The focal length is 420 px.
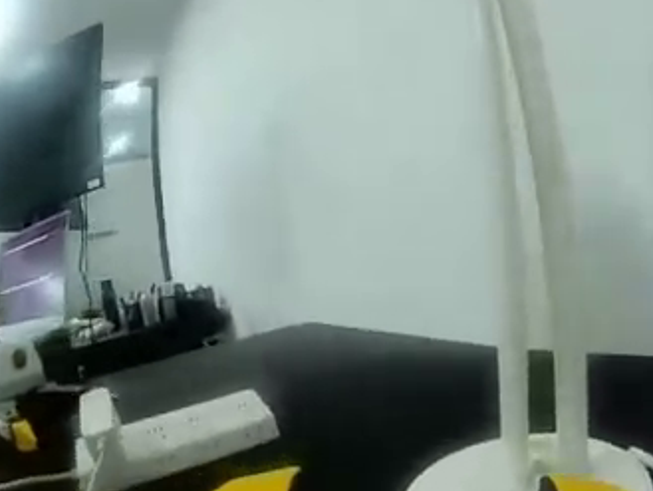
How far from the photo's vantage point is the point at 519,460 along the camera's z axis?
0.605ft

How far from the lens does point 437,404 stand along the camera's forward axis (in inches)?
14.95

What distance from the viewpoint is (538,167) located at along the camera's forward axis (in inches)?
7.21

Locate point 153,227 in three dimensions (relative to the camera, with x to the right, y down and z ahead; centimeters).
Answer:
(-115.9, -13.6, 264.5)

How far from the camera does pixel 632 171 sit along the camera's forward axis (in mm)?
351

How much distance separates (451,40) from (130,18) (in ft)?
7.578

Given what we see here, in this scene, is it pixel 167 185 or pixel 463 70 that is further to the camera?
pixel 167 185

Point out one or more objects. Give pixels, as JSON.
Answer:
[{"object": "desk lamp", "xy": [524, 201]}]

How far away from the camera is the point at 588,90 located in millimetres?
382

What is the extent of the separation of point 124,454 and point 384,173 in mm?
574

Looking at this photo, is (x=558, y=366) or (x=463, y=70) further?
(x=463, y=70)

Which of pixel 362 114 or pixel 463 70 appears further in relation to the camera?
pixel 362 114

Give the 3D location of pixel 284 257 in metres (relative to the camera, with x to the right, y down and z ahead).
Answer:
(-0.108, 0.029, 1.083)

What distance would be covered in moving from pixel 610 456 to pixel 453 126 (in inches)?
19.00

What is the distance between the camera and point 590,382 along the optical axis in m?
0.335

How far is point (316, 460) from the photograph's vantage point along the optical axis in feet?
1.022

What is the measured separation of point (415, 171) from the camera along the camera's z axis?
2.107 feet

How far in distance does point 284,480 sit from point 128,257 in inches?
110.79
